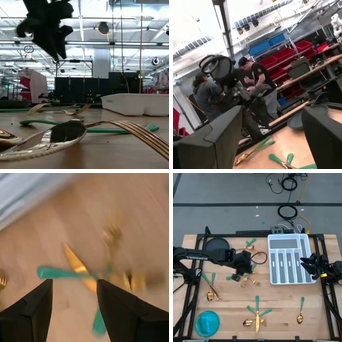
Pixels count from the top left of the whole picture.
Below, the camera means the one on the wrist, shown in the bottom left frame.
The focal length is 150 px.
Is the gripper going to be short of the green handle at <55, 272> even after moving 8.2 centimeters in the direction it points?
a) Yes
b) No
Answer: a
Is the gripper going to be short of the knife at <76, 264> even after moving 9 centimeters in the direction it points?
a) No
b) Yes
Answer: b
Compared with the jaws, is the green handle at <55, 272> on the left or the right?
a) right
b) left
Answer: b
